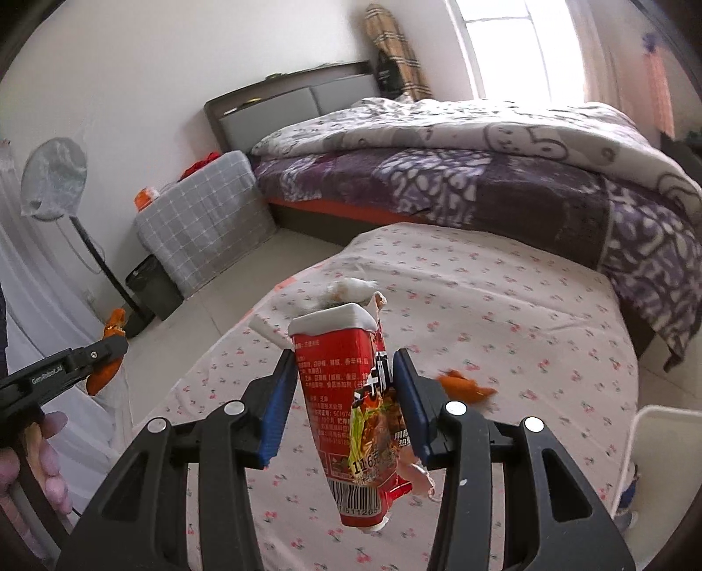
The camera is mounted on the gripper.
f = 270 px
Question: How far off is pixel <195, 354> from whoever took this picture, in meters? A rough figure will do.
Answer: 0.88 meters

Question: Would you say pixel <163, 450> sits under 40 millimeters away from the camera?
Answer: Nope

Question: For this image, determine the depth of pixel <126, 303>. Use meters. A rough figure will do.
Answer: 1.34 meters

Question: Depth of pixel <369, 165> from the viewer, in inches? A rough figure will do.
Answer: 27 inches

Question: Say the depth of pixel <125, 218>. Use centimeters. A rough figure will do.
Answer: 122 centimeters

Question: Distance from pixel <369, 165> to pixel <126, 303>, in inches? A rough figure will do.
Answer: 67 inches

